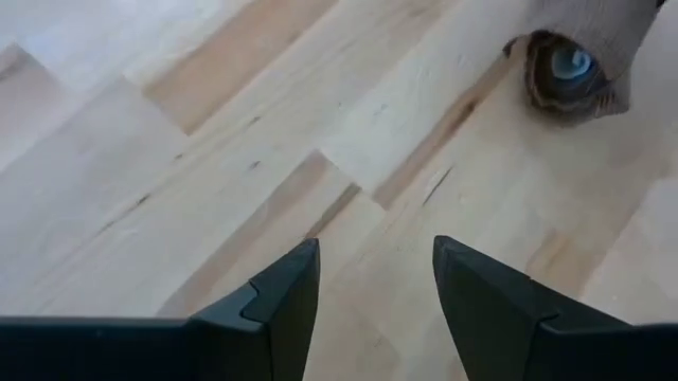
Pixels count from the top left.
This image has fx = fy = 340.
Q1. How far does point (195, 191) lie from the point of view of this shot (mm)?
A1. Somewhere near 146mm.

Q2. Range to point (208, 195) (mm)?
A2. 147mm from the camera.

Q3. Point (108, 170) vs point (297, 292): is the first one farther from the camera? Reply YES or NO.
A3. YES

